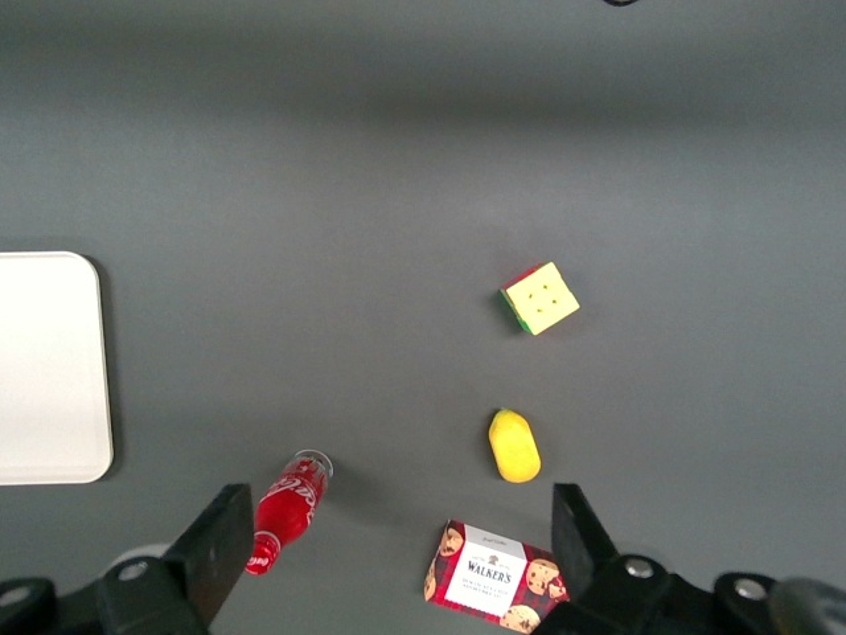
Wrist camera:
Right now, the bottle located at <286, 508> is 36.7 centimeters from the gripper tips.
